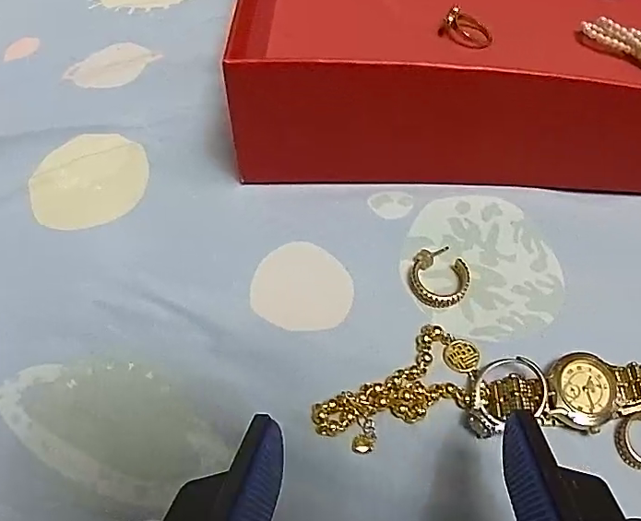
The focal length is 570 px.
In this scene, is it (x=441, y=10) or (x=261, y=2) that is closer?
(x=261, y=2)

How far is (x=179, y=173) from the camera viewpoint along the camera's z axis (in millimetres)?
191

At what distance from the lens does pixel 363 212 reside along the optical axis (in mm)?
181

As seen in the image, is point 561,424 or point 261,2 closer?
point 561,424

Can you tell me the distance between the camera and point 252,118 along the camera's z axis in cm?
16.4

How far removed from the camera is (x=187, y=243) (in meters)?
0.175

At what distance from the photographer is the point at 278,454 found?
11.8cm

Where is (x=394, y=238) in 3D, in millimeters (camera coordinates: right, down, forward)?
(23, -7, 175)

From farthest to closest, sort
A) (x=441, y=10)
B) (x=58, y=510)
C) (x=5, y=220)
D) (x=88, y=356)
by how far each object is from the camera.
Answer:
1. (x=441, y=10)
2. (x=5, y=220)
3. (x=88, y=356)
4. (x=58, y=510)

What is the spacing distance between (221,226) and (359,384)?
6.7 cm

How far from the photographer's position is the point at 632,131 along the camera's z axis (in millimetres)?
161

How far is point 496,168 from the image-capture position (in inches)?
7.05

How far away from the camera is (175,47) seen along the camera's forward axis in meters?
0.232

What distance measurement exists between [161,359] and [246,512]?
0.234ft

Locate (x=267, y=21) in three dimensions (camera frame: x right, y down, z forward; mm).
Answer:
(-25, -102, 230)

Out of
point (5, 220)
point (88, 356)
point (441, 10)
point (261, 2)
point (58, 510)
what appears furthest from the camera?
point (441, 10)

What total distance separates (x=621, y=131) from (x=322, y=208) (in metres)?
0.100

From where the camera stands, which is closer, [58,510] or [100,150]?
[58,510]

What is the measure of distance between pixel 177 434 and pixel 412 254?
0.087 m

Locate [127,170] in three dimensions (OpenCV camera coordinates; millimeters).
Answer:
(-68, -32, 192)

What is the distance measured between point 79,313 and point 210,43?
13.2cm

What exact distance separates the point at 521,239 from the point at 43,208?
6.37 inches

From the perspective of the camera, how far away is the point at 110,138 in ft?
0.659
